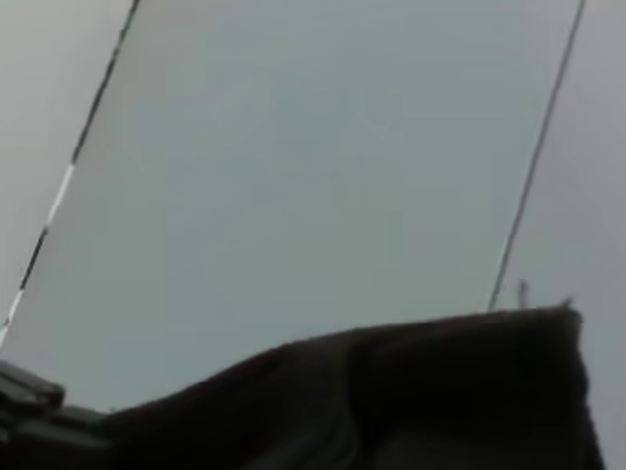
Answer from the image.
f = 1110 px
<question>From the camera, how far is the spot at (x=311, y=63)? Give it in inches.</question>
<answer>I'd estimate 32.1 in.</answer>
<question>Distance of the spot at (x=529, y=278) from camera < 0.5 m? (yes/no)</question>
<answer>No</answer>
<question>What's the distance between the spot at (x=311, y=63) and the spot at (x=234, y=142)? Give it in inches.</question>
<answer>roughly 3.2 in</answer>
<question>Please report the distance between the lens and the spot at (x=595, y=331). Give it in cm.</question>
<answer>Maybe 61.2 cm.</answer>
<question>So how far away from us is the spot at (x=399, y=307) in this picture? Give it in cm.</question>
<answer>I'd say 68.9 cm.</answer>
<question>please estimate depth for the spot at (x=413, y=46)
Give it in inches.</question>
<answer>About 30.0 in.</answer>
